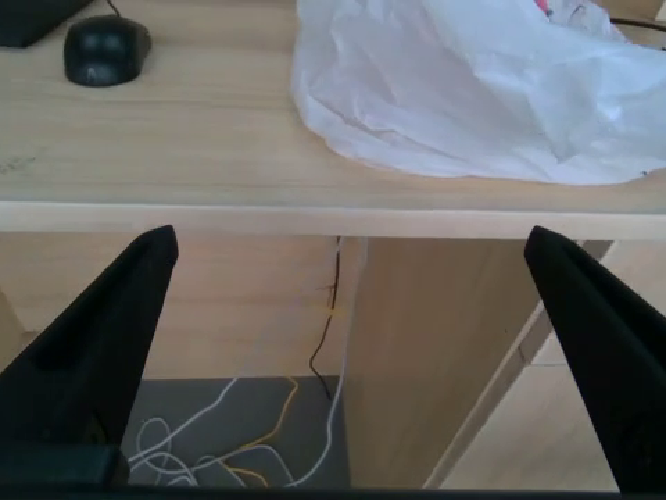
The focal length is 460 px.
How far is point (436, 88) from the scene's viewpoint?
0.253 metres

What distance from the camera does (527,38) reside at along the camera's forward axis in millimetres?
199

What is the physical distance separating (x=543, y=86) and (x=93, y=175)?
0.729ft

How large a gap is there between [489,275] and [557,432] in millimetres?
171

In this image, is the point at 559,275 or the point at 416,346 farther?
the point at 416,346

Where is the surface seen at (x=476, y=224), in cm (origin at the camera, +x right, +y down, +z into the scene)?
(7.5, -1.3, 24.3)

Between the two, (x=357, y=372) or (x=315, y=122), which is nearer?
(x=315, y=122)

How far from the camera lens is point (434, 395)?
553mm

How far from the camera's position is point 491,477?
525 millimetres

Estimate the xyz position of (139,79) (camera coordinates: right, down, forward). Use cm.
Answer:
(-14.4, -12.7, 34.1)

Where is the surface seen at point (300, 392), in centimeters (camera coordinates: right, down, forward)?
(-8.4, 37.2, 119.3)

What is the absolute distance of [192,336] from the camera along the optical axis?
1.083m

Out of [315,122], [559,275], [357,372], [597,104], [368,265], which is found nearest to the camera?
[559,275]

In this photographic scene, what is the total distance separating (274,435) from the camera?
3.673 ft

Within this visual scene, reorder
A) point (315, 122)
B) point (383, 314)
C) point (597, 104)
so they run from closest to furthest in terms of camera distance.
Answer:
point (597, 104) → point (315, 122) → point (383, 314)

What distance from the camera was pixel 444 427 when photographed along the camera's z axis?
0.523 metres

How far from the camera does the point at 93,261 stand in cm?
88.3

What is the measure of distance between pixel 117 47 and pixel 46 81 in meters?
0.057

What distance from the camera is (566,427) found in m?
0.435

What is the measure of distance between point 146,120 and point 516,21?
0.220m

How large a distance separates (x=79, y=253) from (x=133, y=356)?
0.884 meters

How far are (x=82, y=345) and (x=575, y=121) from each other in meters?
0.199
